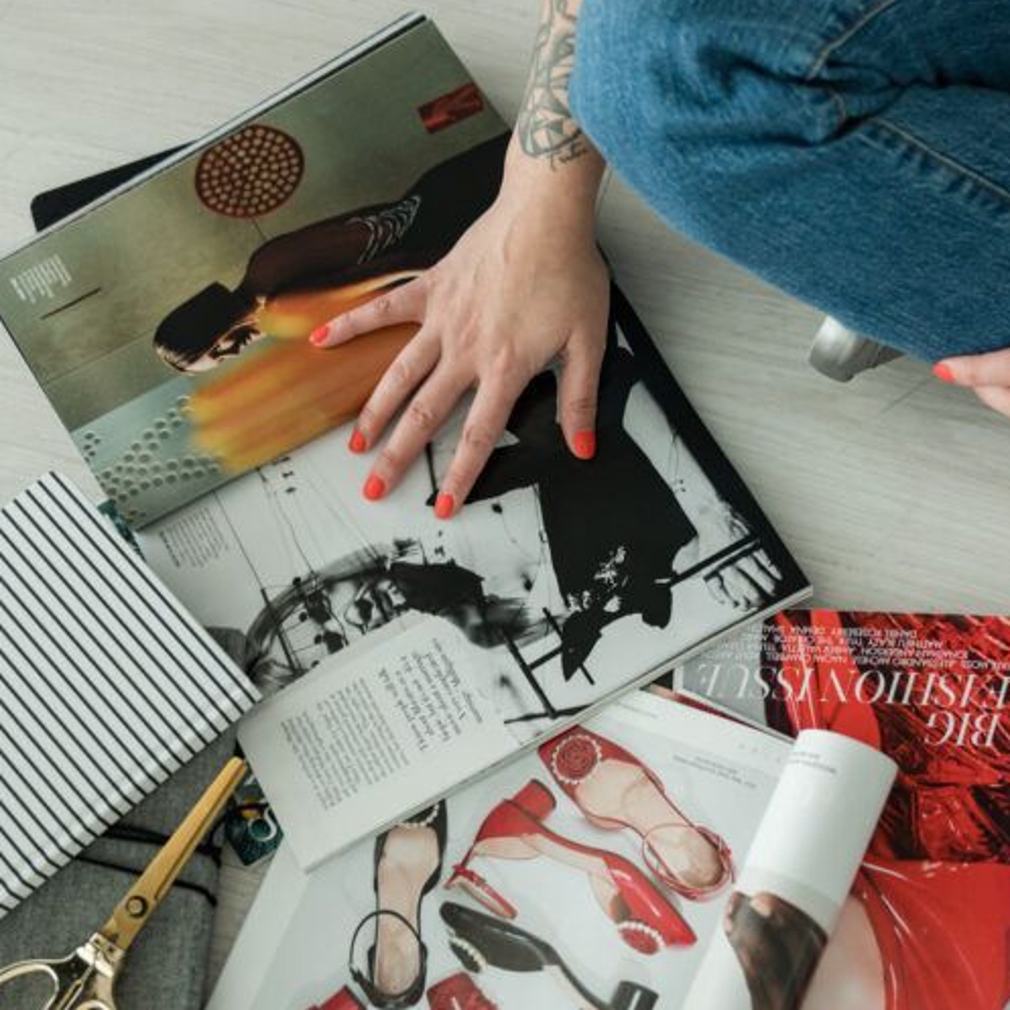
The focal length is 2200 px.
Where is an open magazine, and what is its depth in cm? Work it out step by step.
Pixel: (281, 472)
Opposite edges: (151, 159), (576, 714)
Apparent span = √((576 - 151)² + (714 - 159)²) = 699 px
Actual span ≈ 32.8 cm
Distance = focal length · actual span / apparent span = 2200 · 32.8 / 699 = 103.2 cm
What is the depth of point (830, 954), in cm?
94.2
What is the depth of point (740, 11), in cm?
88.2
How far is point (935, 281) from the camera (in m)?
0.921
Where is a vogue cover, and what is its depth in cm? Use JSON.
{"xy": [956, 935], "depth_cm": 94.5}
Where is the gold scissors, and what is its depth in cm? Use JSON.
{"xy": [82, 982], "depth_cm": 91.8}
